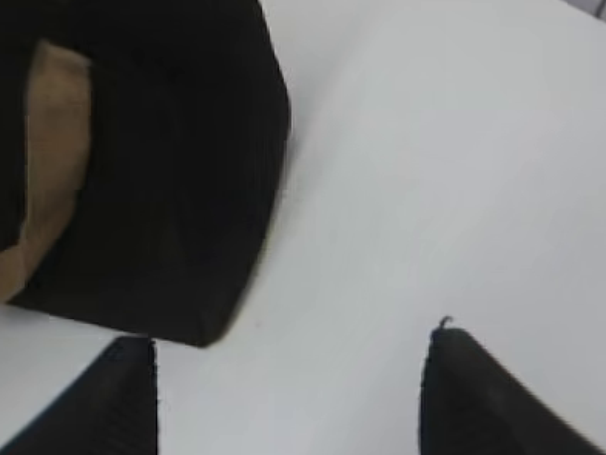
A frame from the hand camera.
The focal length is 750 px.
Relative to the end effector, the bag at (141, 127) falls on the left.
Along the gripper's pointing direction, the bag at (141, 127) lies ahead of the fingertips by 200 millimetres.
